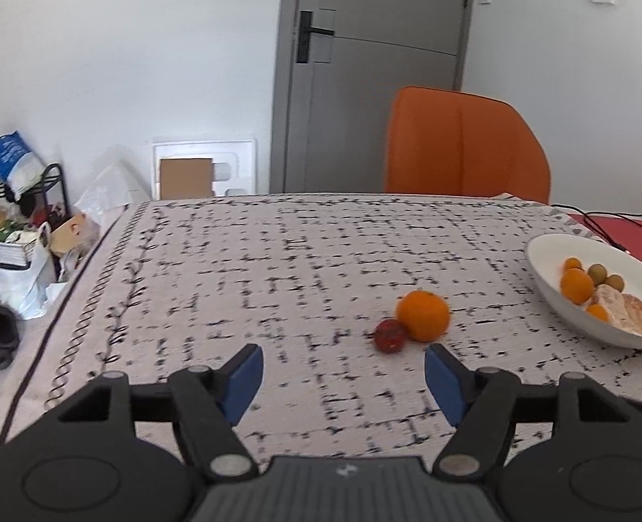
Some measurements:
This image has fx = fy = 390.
Q: Quick one: the point at (104, 387) or the orange chair seen at (463, 145), which is farther out from the camera?
A: The orange chair seen at (463, 145) is the more distant one.
Q: Compute the depth of the white bowl seen at (549, 259) in camera coordinates.
A: 39.1 cm, roughly.
Q: Given the point at (265, 404) and the small red fruit seen at (390, 335), return the one farther from the camera.
A: The small red fruit seen at (390, 335) is further.
